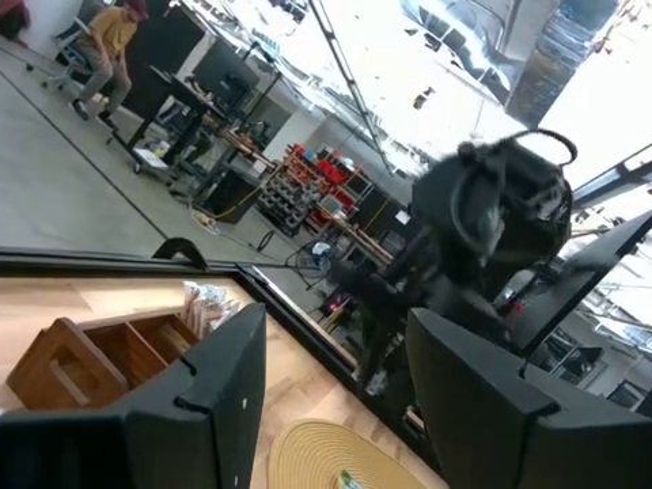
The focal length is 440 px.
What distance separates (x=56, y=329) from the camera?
1.111ft

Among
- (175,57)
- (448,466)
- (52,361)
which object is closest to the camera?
(448,466)

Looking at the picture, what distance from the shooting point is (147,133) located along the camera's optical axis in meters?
4.23

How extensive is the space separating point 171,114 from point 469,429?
4507mm

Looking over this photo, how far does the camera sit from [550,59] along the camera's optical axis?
322.4 centimetres

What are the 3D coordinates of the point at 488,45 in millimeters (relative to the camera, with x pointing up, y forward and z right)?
(1598, 3594, 1299)

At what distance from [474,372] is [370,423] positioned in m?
0.71

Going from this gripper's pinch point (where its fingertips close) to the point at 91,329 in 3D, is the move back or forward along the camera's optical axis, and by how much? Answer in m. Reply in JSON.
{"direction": "forward", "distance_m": 0.253}

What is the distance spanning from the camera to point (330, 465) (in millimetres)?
540

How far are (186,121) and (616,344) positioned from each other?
186.06 inches

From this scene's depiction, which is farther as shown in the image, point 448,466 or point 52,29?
point 52,29

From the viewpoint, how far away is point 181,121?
4.17m

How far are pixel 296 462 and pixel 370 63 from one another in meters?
4.63

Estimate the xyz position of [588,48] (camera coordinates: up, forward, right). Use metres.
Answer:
(1.269, 2.919, 1.696)

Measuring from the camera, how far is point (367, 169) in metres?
4.88

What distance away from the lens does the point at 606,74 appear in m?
3.09

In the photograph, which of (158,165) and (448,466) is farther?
(158,165)

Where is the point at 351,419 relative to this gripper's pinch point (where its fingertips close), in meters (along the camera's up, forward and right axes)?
(-0.258, 0.589, 0.035)

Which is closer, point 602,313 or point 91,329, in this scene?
point 91,329

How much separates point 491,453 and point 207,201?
4.42 meters

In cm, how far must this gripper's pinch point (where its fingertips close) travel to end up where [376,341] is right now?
28.5

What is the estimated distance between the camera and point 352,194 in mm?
4613

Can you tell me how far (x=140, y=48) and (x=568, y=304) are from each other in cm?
409.7

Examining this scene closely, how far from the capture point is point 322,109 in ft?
15.76

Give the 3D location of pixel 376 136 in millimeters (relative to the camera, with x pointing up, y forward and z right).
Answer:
(1188, 4890, 554)

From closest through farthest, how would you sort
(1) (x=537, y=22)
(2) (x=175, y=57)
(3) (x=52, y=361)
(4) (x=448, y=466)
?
(4) (x=448, y=466) → (3) (x=52, y=361) → (1) (x=537, y=22) → (2) (x=175, y=57)

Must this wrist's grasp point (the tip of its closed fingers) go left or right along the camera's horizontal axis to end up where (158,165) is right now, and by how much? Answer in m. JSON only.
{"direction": "left", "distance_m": 1.619}
